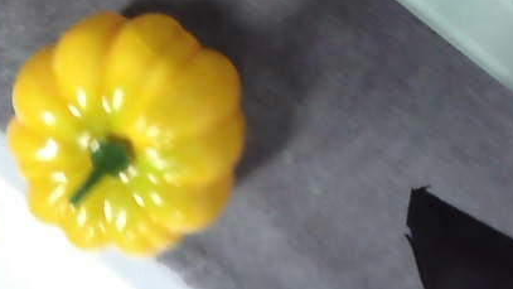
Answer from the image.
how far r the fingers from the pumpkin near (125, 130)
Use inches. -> Roughly 2.4 in.
